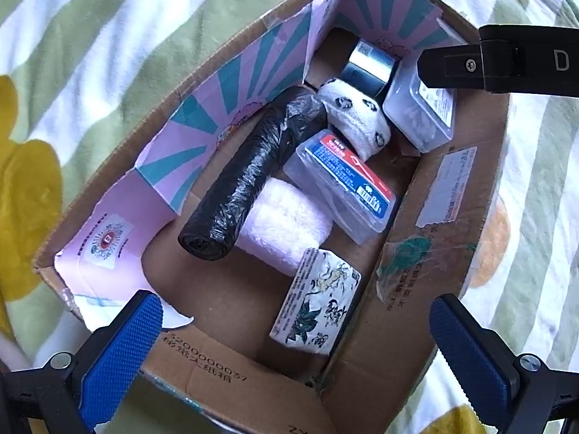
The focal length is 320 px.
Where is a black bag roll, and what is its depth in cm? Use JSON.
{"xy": [244, 183], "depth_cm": 17.7}
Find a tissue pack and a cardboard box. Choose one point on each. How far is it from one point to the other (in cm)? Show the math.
Tissue pack: at (318, 301), depth ≈ 18.2 cm
Cardboard box: at (446, 219), depth ≈ 18.5 cm
Difference in the image plane ≈ 9.5 cm
Depth difference = 18.5 - 18.2 = 0.3 cm
Total distance = sqrt(difference in the image plane^2 + depth difference^2) = sqrt(9.5^2 + 0.3^2) = 9.5 cm
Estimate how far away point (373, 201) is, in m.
0.21
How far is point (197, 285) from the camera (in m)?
0.20
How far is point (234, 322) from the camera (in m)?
0.20
